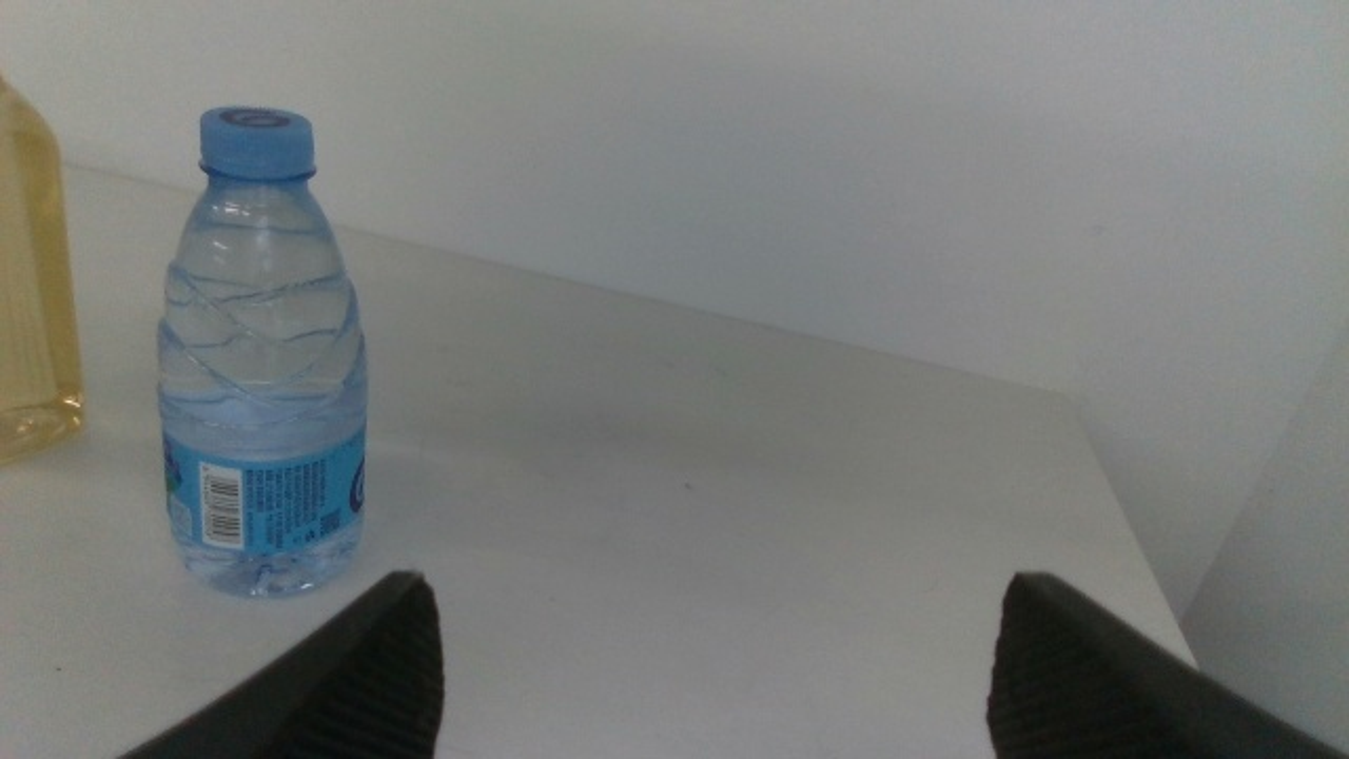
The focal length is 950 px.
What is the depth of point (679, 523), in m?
0.433
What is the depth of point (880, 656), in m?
0.383
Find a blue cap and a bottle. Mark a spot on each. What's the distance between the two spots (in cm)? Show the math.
Blue cap: pixel (256, 138), depth: about 28.3 cm
Bottle: pixel (260, 325), depth: about 30.2 cm
Gap in the image plane: about 5.5 cm
Depth gap = 30.2 - 28.3 = 1.9 cm
Total distance = sqrt(gap in the image plane^2 + depth gap^2) = sqrt(5.5^2 + 1.9^2) = 5.8 cm
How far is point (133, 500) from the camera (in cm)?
37.6
